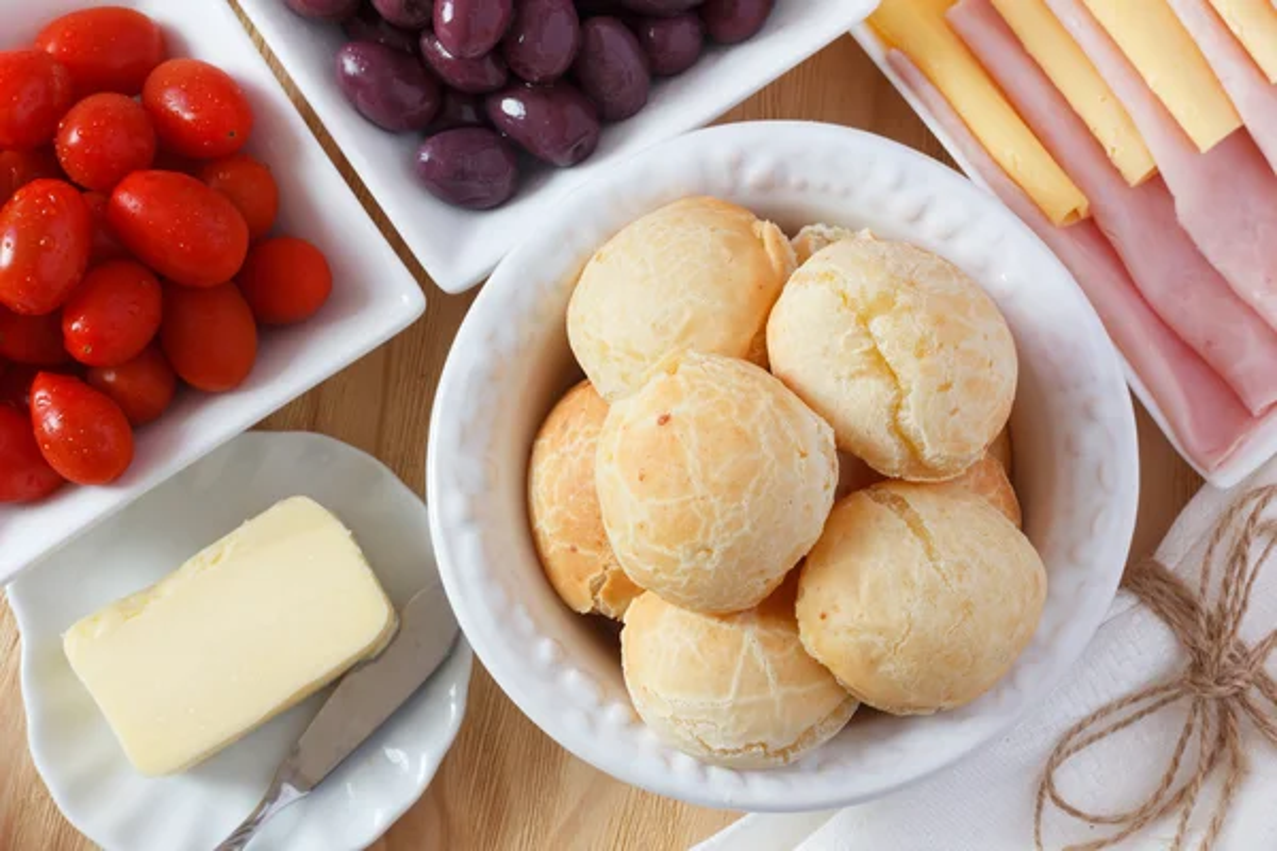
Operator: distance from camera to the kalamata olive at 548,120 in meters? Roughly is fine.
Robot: 0.49 meters
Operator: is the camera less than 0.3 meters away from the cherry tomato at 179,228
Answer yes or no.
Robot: no
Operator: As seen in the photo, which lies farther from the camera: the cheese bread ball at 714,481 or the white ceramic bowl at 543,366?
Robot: the white ceramic bowl
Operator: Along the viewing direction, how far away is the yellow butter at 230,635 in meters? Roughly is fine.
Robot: 0.51 meters
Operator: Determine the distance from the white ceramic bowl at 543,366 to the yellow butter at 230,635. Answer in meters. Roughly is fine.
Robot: 0.12 meters
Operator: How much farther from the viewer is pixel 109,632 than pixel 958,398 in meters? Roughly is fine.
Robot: 0.10 meters
